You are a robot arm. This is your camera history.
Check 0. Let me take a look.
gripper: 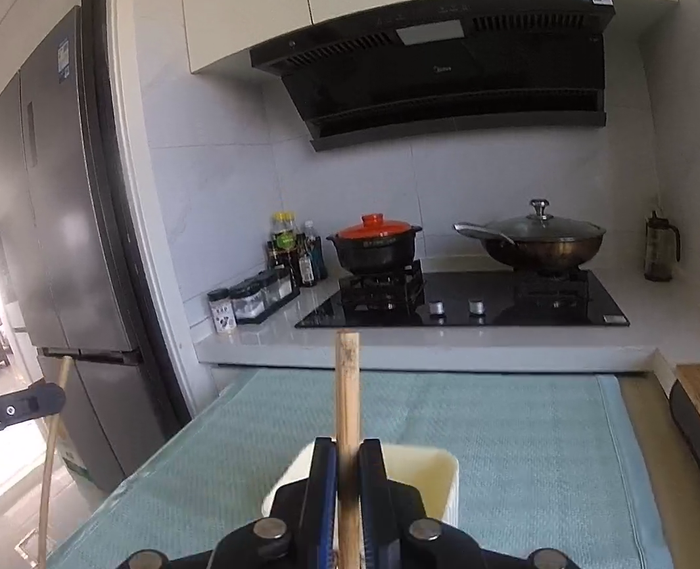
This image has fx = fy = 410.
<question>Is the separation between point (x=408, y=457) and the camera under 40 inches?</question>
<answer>yes</answer>
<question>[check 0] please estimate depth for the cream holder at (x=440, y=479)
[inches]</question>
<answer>13.3 inches</answer>
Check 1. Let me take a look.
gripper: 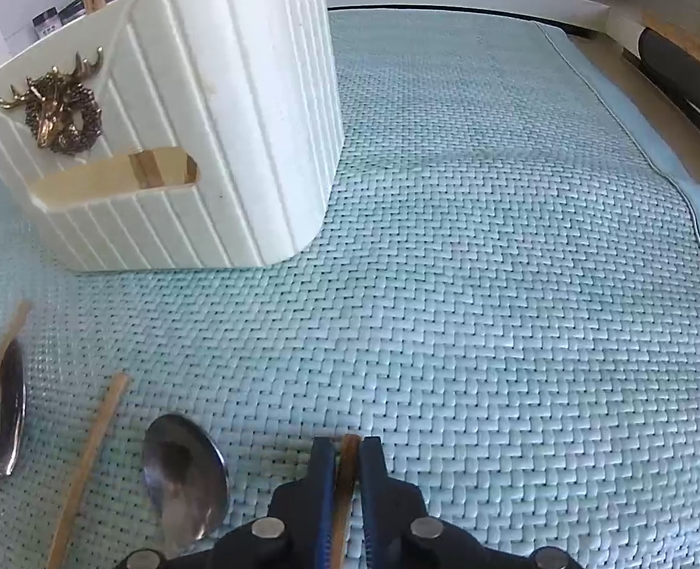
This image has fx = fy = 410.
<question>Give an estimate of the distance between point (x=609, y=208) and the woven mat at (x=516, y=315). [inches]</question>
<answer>3.9 inches</answer>
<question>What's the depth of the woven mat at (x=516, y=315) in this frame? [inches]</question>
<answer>5.9 inches</answer>
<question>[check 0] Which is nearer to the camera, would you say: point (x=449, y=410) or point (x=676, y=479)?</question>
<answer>point (x=676, y=479)</answer>
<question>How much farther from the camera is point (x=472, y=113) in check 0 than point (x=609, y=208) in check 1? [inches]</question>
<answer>33.3 inches</answer>
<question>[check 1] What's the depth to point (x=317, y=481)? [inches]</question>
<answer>3.7 inches</answer>
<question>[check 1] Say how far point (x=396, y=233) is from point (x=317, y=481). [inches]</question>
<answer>4.7 inches</answer>
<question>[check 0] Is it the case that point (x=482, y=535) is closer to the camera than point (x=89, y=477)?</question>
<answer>yes</answer>
